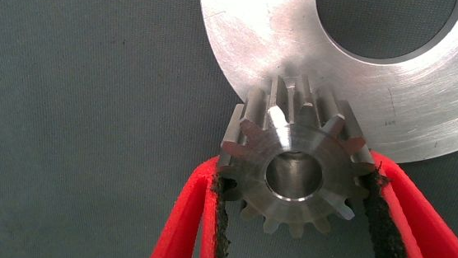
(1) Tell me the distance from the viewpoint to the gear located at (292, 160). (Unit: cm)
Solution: 8.8 cm
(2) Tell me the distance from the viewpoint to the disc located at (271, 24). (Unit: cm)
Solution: 11.7 cm
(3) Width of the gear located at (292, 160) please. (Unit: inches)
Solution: 1.6 in
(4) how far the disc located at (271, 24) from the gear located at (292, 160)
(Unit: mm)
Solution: 52 mm
